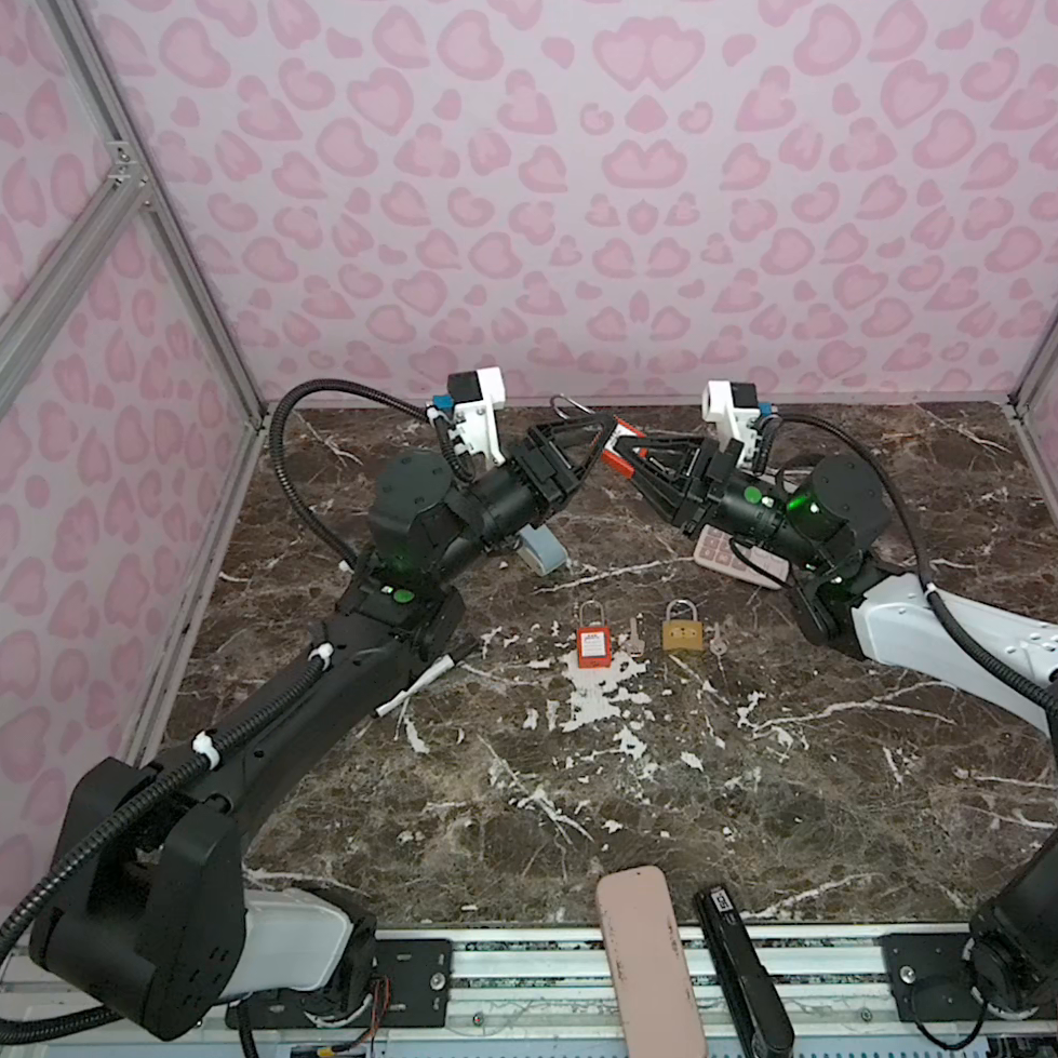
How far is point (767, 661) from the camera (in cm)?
95.7
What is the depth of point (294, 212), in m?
1.022
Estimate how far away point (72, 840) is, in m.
0.428
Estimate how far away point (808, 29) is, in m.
0.874
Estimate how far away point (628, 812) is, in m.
0.850
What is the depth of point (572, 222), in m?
1.040
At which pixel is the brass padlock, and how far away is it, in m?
(690, 635), 0.967 m
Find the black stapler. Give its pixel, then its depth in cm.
(765, 1030), 68.6 cm
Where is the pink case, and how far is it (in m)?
(657, 1009), 0.713 m
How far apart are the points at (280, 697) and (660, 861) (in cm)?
48.0
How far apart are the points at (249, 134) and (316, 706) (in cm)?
73.1
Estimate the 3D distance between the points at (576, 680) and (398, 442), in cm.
45.6
